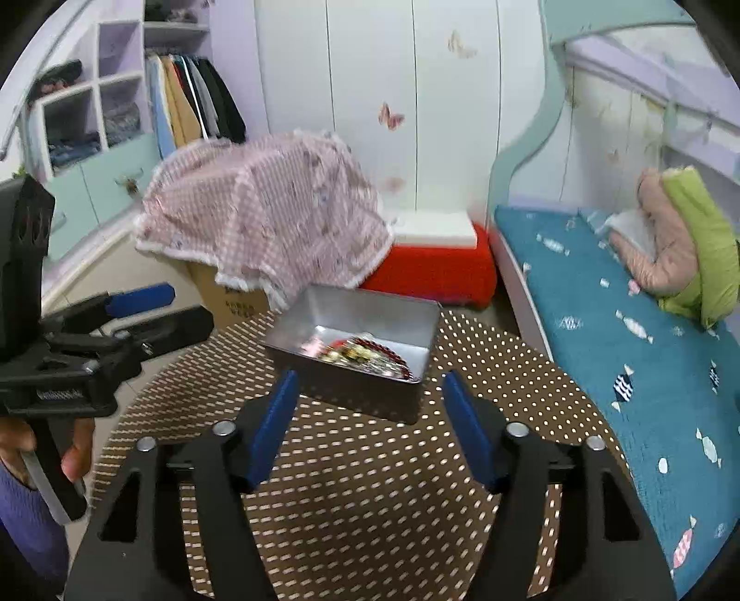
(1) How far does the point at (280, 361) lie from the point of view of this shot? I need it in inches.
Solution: 9.5
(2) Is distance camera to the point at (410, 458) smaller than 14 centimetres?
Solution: No.
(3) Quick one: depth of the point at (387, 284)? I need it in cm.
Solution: 130.2
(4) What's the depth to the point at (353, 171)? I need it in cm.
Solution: 108.3
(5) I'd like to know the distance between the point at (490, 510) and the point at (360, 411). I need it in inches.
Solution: 5.8
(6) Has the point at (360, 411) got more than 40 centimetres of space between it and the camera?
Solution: No.
